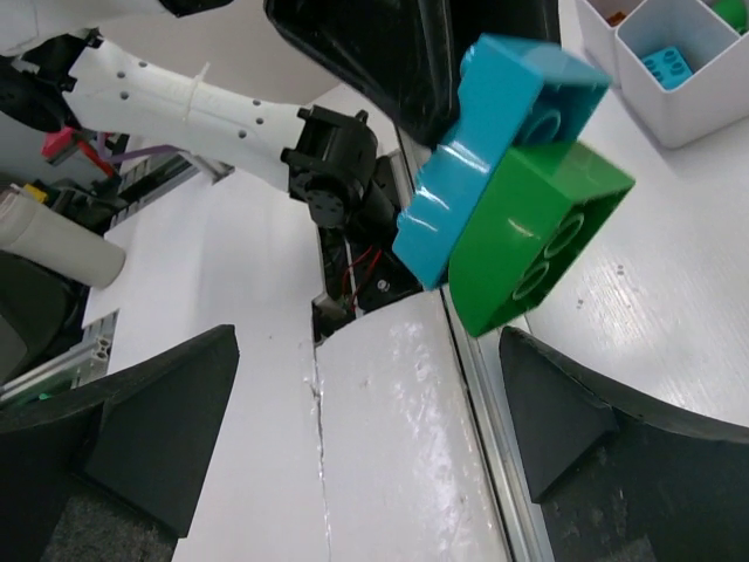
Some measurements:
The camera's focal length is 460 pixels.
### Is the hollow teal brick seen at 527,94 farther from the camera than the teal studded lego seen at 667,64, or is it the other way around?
teal studded lego

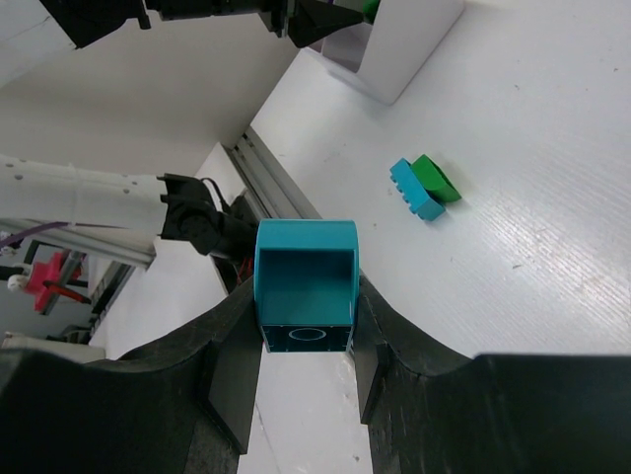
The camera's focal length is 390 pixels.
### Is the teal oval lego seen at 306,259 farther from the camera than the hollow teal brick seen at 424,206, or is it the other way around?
hollow teal brick

